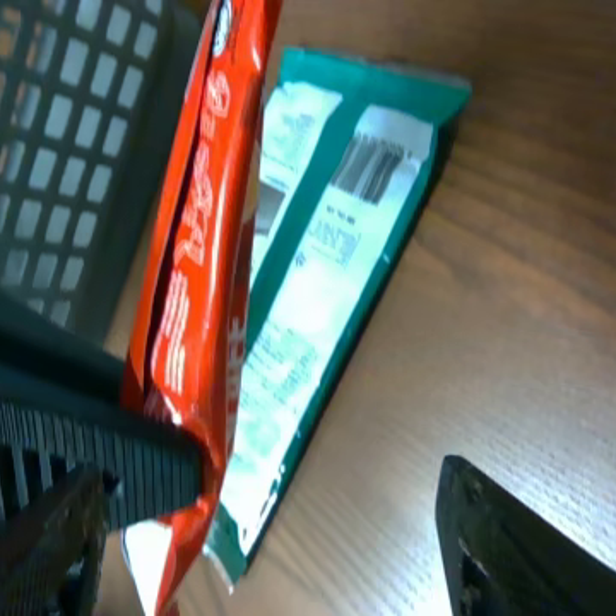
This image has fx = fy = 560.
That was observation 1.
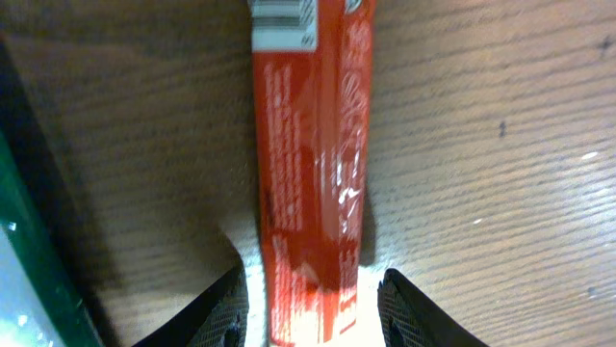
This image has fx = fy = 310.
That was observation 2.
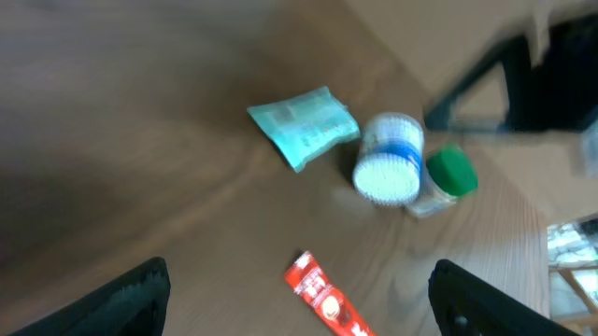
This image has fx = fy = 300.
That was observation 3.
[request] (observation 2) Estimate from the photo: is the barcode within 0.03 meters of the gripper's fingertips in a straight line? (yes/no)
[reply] no
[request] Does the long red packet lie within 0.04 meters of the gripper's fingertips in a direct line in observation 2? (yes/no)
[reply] no
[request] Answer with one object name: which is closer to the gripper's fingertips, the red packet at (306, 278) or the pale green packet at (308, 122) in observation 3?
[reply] the red packet
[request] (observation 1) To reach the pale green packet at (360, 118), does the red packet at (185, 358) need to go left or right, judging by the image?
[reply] right
